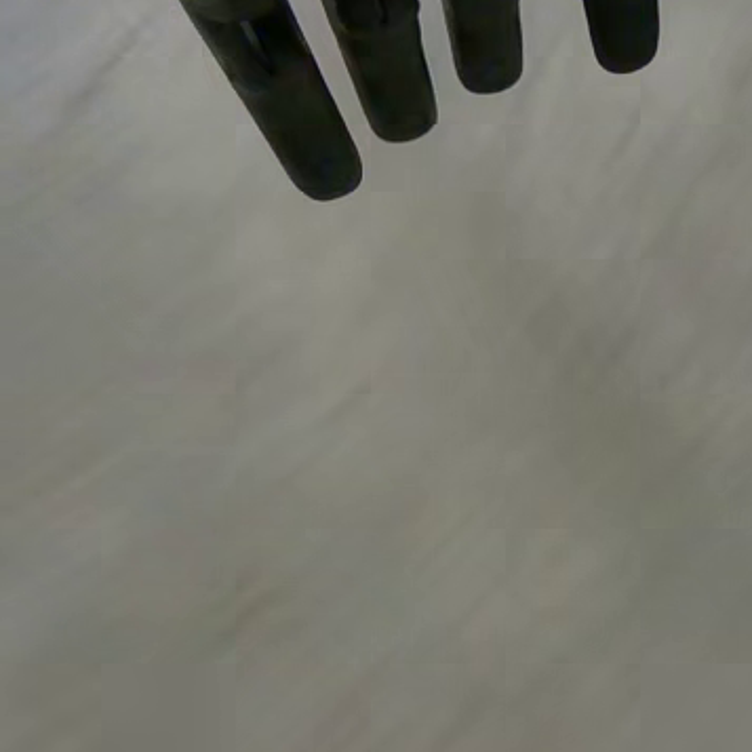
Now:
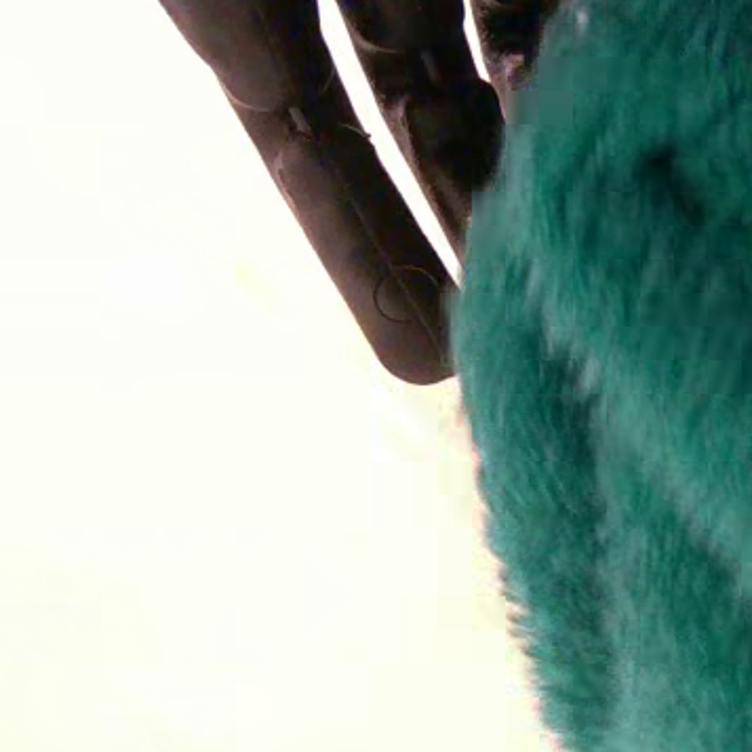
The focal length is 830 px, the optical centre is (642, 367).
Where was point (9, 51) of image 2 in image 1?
out of view
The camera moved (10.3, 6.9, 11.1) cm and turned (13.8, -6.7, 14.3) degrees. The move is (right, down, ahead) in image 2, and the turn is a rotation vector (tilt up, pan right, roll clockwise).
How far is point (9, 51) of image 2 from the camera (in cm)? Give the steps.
In image 1: out of view, so can't triangulate
Depth by eye ≈ 64.8 cm
